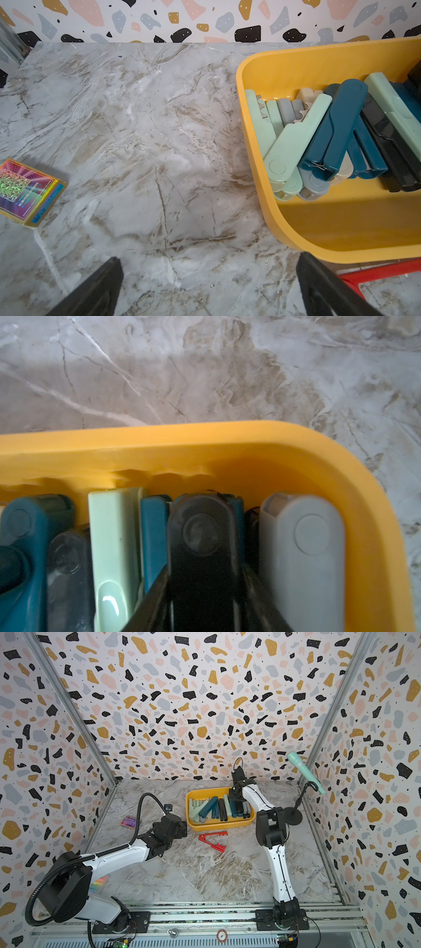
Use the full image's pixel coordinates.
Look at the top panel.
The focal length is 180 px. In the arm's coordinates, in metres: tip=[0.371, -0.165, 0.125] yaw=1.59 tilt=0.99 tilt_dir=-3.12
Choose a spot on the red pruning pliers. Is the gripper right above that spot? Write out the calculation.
Red pruning pliers: at (406, 271)
Spot straight below the gripper: (207, 268)
Gap right in the image ≈ 0.197 m
Gap up in the image ≈ -0.003 m
Image right, in the arm's axes = (cos(yaw), sin(yaw)) = (cos(1.59), sin(1.59)) = (-0.019, 1.000)
Image up, in the arm's axes = (-sin(yaw), cos(yaw)) = (-1.000, -0.019)
Move = gap right × image right + gap up × image up = 0.197 × (-0.019, 1.000) + (-0.003) × (-1.000, -0.019) = (-0.001, 0.197) m
Target = tip + move = (0.371, -0.165) + (-0.001, 0.197) = (0.370, 0.032) m
Distance to move = √((-0.001)² + 0.197²) = 0.197 m
Lined up (within 0.02 m)? 0.197 ≥ 0.02, so no
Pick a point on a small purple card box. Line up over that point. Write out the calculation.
Small purple card box: at (20, 191)
Spot straight below the gripper: (207, 268)
Gap right in the image ≈ -0.235 m
Gap up in the image ≈ 0.081 m
Image right, in the arm's axes = (cos(yaw), sin(yaw)) = (cos(1.59), sin(1.59)) = (-0.019, 1.000)
Image up, in the arm's axes = (-sin(yaw), cos(yaw)) = (-1.000, -0.019)
Move = gap right × image right + gap up × image up = -0.235 × (-0.019, 1.000) + 0.081 × (-1.000, -0.019) = (-0.077, -0.237) m
Target = tip + move = (0.371, -0.165) + (-0.077, -0.237) = (0.294, -0.402) m
Distance to move = √((-0.077)² + (-0.237)²) = 0.249 m
Lined up already (within 0.02 m)? 0.249 ≥ 0.02, so no
